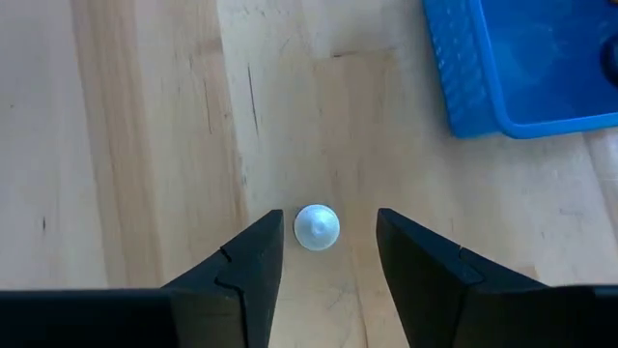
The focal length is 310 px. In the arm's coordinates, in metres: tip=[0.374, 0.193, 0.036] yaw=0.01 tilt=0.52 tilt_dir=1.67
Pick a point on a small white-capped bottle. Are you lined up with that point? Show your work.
Small white-capped bottle: pixel (316, 227)
Where the gripper would land: (336, 226)
Error right in the picture ~ -0.008 m
Error up in the picture ~ 0.000 m
Picture right, in the arm's axes = (cos(yaw), sin(yaw)) = (cos(0.01), sin(0.01)) = (1.000, 0.010)
Picture up, in the arm's axes = (-sin(yaw), cos(yaw)) = (-0.010, 1.000)
Move = error right * picture right + error up * picture up = -0.008 * (1.000, 0.010) + 0.000 * (-0.010, 1.000) = (-0.008, 0.000) m
Target = tip + move = (0.374, 0.193) + (-0.008, 0.000) = (0.366, 0.193) m
Length of the move = sqrt((-0.008)**2 + 0.000**2) = 0.008 m
Lined up (within 0.02 m)? 0.008 < 0.02, so yes
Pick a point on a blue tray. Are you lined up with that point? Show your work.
Blue tray: pixel (522, 67)
Where the gripper would land: (336, 226)
Error right in the picture ~ 0.101 m
Error up in the picture ~ 0.084 m
Picture right, in the arm's axes = (cos(yaw), sin(yaw)) = (cos(0.01), sin(0.01)) = (1.000, 0.010)
Picture up, in the arm's axes = (-sin(yaw), cos(yaw)) = (-0.010, 1.000)
Move = error right * picture right + error up * picture up = 0.101 * (1.000, 0.010) + 0.084 * (-0.010, 1.000) = (0.100, 0.085) m
Target = tip + move = (0.374, 0.193) + (0.100, 0.085) = (0.474, 0.278) m
Length of the move = sqrt(0.100**2 + 0.085**2) = 0.131 m
Lined up (within 0.02 m)? 0.131 >= 0.02, so no
